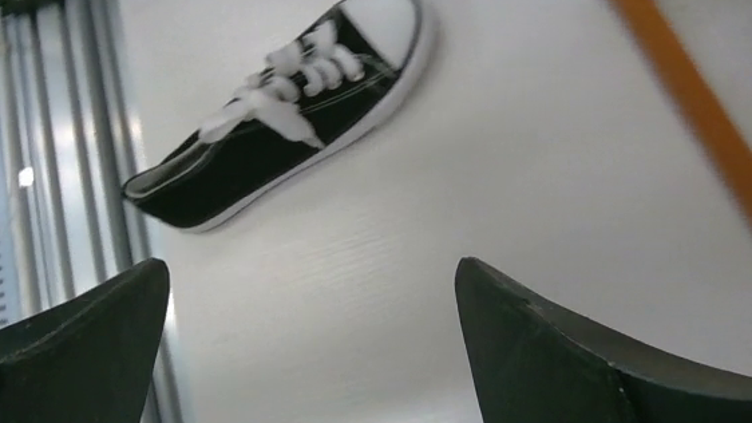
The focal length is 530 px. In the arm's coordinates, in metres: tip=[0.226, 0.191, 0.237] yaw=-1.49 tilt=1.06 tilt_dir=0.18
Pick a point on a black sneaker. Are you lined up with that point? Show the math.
Black sneaker: at (337, 82)
Where the gripper would land, going straight down: (369, 287)
Gap right in the picture ≈ -0.018 m
Gap up in the picture ≈ 0.141 m
Picture right, in the arm's axes = (cos(yaw), sin(yaw)) = (cos(-1.49), sin(-1.49)) = (0.081, -0.997)
Picture up, in the arm's axes = (-sin(yaw), cos(yaw)) = (0.997, 0.081)
Move = gap right × picture right + gap up × picture up = -0.018 × (0.081, -0.997) + 0.141 × (0.997, 0.081) = (0.139, 0.029) m
New position = tip + move = (0.226, 0.191) + (0.139, 0.029) = (0.365, 0.220) m
Distance to move = √(0.139² + 0.029²) = 0.142 m
Lined up (within 0.02 m)? 0.142 ≥ 0.02, so no
